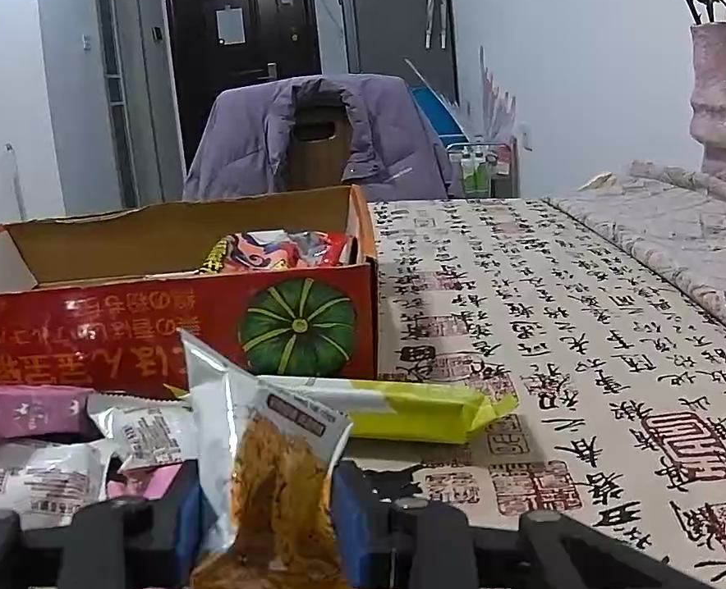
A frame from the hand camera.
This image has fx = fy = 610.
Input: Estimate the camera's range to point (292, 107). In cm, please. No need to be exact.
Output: 128 centimetres
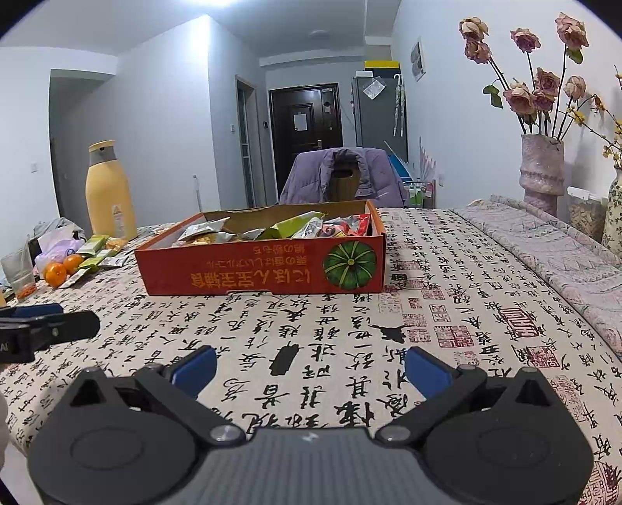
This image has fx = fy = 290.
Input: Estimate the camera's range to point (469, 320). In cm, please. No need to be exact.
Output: 26 centimetres
